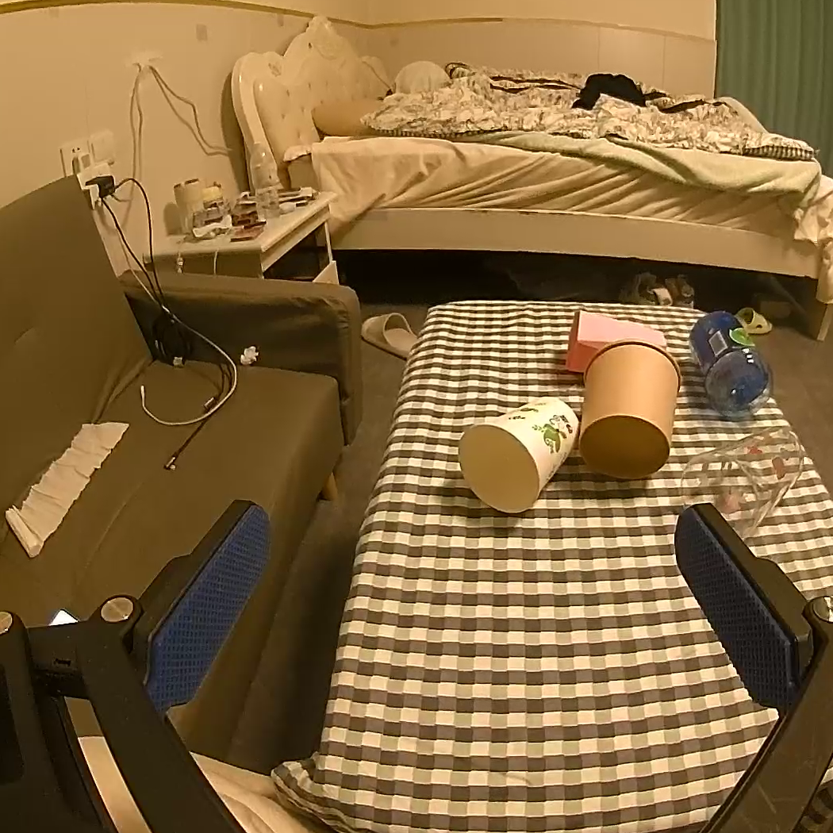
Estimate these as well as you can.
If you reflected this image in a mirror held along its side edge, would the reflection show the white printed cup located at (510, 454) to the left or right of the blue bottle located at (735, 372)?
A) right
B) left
A
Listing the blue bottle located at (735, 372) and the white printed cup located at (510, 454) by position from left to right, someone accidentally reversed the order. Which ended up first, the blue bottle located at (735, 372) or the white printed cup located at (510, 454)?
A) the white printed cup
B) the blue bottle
B
